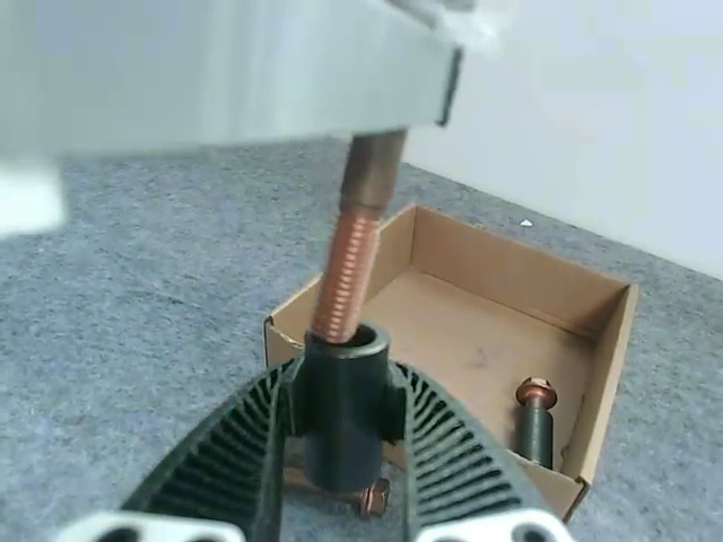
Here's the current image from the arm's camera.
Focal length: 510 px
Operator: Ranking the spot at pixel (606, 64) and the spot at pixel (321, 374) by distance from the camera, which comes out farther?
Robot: spot at pixel (606, 64)
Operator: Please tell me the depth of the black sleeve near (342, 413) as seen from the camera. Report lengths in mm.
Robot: 107
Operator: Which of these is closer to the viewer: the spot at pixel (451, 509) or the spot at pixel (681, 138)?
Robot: spot at pixel (451, 509)
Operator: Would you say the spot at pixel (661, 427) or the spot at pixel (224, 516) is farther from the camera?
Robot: spot at pixel (661, 427)
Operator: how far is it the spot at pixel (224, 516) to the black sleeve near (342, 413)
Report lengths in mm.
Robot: 35
